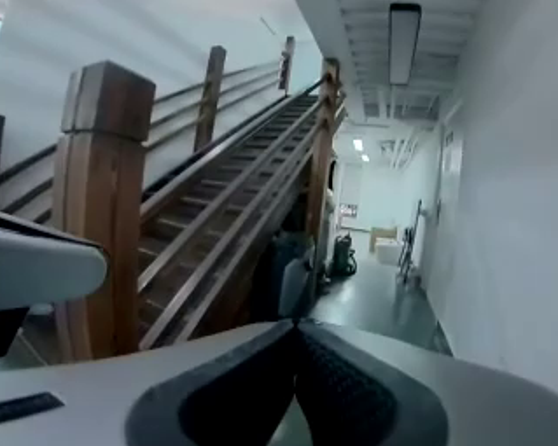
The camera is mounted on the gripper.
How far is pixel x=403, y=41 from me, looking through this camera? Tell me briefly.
From where the picture was taken, pixel x=403, y=41 is about 157.1 cm away.

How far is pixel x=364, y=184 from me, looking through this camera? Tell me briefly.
From where the picture was taken, pixel x=364, y=184 is about 516.0 cm away.

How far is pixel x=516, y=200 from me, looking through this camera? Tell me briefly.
From where the picture was taken, pixel x=516, y=200 is about 101.2 cm away.

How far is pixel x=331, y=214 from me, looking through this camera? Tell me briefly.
From where the picture was taken, pixel x=331, y=214 is about 306.2 cm away.

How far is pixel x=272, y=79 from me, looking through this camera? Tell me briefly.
From where the picture was taken, pixel x=272, y=79 is about 422.2 cm away.

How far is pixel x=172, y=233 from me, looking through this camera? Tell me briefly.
From where the picture was taken, pixel x=172, y=233 is about 180.7 cm away.

